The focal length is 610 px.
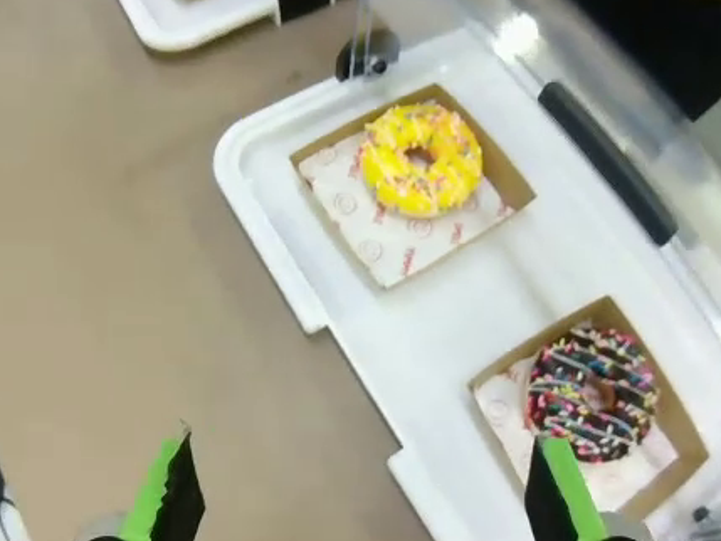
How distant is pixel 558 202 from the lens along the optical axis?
47.9 centimetres

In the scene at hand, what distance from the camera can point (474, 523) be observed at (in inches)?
14.88

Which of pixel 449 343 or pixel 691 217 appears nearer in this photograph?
pixel 691 217

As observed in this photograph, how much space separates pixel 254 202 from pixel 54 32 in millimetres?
328

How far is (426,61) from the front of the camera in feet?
1.667

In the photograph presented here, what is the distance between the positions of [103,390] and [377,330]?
0.673 feet

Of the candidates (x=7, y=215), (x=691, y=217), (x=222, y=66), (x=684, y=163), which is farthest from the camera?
(x=222, y=66)

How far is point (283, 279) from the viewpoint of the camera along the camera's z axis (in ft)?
1.379

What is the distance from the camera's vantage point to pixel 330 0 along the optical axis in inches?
21.87

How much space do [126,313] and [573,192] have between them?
1.212ft

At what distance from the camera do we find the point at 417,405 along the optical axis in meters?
0.410

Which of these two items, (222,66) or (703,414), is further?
(222,66)

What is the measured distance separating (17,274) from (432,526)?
37.2 cm

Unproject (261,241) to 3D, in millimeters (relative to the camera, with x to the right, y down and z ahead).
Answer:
(-71, -21, 431)

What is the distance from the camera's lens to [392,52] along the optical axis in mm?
474

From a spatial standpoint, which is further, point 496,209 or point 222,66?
point 222,66

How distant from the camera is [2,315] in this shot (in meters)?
0.431

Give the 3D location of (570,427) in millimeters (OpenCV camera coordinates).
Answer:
(137, 102, 372)

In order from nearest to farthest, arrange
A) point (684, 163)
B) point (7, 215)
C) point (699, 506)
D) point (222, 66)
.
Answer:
point (684, 163)
point (699, 506)
point (7, 215)
point (222, 66)

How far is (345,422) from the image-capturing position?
1.351ft

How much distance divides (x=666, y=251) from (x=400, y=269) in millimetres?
220

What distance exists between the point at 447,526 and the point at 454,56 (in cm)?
38.9

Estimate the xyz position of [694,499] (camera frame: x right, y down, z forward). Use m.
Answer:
(0.249, 0.168, 0.382)
